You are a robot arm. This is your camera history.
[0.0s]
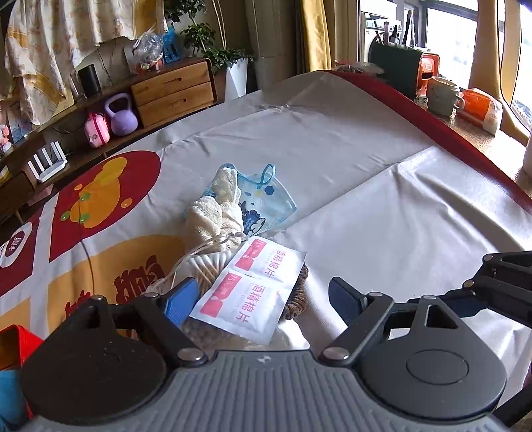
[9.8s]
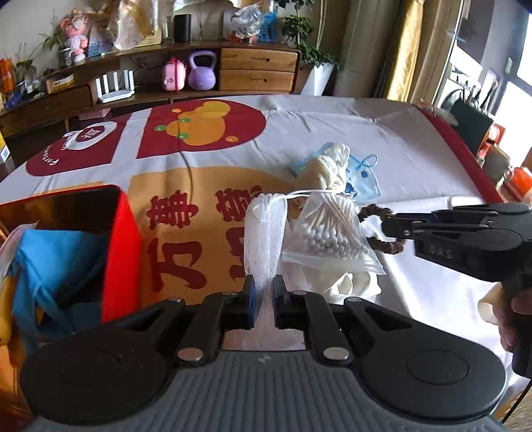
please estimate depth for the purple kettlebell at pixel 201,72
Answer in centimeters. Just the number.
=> 130.1
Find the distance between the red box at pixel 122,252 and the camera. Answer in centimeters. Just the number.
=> 15.1
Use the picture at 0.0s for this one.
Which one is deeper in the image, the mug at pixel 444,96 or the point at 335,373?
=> mug at pixel 444,96
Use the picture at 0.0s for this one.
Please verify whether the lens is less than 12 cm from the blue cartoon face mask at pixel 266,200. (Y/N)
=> N
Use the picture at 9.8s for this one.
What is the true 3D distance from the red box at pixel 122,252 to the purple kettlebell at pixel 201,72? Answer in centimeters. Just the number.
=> 151.4
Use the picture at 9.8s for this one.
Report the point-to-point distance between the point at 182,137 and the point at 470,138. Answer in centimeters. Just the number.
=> 69.3
